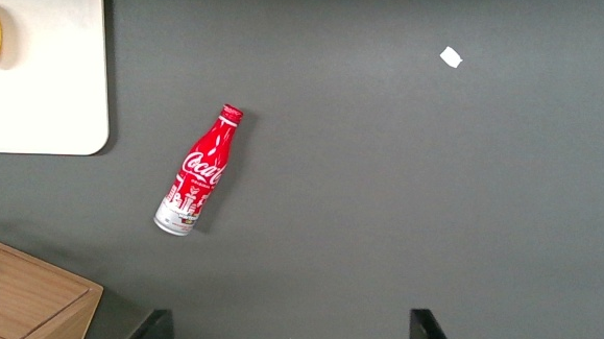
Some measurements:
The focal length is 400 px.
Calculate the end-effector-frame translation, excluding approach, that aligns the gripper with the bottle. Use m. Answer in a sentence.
Getting the TCP in line with the bottle takes 0.133 m to the left and 0.023 m up.
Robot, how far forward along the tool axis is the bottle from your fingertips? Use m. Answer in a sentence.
Ignoring sideways offset, the bottle is ahead of the fingertips along the gripper's axis by 0.374 m.
